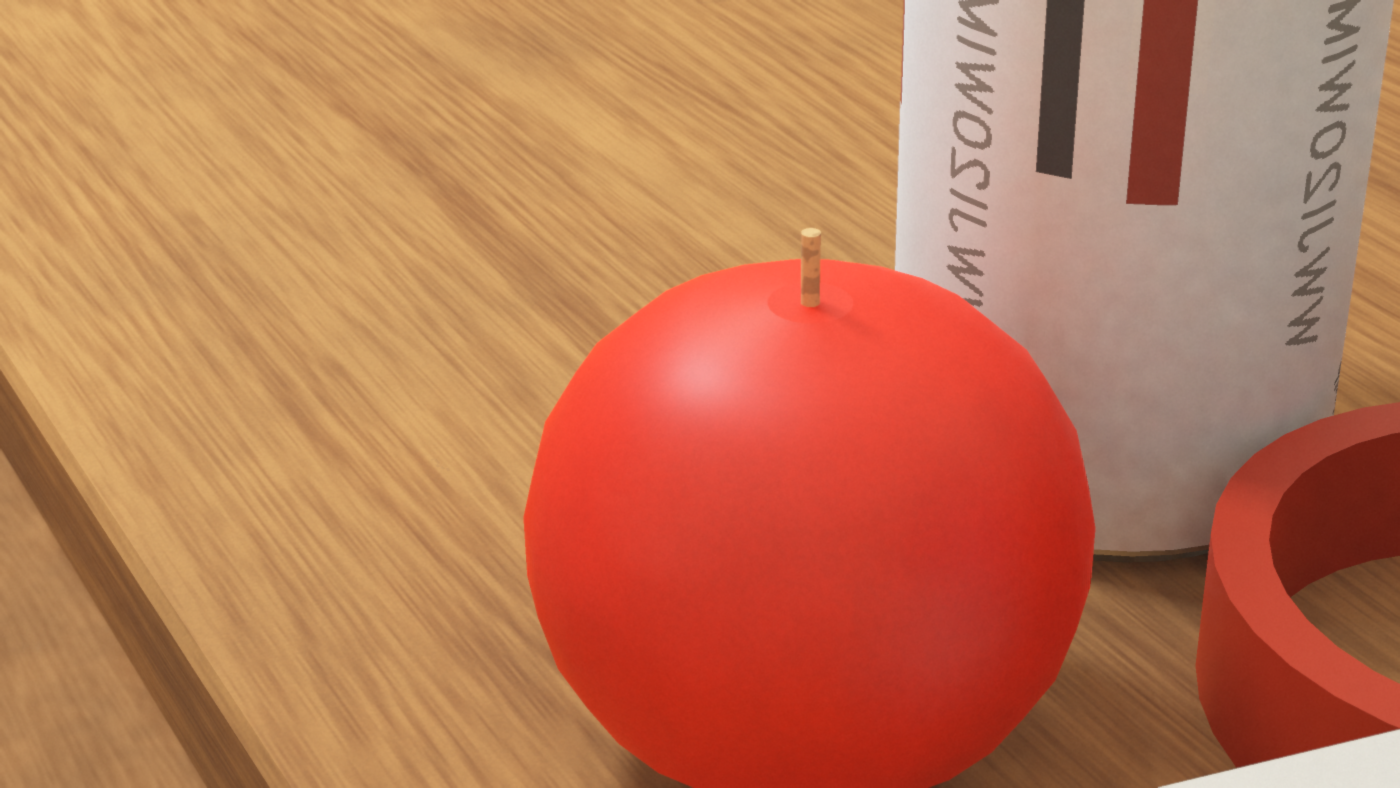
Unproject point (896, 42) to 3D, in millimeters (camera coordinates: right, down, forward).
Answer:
(47, -84, 567)

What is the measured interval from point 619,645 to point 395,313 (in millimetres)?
170

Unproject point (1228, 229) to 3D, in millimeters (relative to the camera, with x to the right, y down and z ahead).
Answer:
(77, -24, 346)

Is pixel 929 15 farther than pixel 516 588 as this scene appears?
No

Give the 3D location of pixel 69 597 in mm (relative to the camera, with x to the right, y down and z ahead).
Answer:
(-469, 151, 1760)

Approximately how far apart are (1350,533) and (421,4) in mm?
303

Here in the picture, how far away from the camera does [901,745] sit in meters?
0.299

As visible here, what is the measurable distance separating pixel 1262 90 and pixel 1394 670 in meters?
0.090

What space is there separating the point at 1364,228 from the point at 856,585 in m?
0.232

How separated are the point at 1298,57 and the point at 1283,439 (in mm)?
63

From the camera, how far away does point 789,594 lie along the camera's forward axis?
288mm

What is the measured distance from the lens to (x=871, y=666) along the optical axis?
290 millimetres

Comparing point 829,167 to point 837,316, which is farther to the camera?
point 829,167

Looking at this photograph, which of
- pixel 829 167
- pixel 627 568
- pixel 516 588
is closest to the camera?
pixel 627 568

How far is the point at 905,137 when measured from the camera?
0.372 metres

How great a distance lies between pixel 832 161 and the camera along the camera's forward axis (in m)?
0.511

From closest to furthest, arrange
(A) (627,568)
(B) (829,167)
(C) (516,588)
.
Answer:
(A) (627,568), (C) (516,588), (B) (829,167)

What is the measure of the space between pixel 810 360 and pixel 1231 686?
0.085 meters

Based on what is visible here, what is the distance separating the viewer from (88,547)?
16.26 inches

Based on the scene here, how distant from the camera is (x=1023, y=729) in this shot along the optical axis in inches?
13.56

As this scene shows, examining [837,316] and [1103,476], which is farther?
[1103,476]

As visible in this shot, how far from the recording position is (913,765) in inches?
11.90

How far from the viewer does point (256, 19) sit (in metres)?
0.585
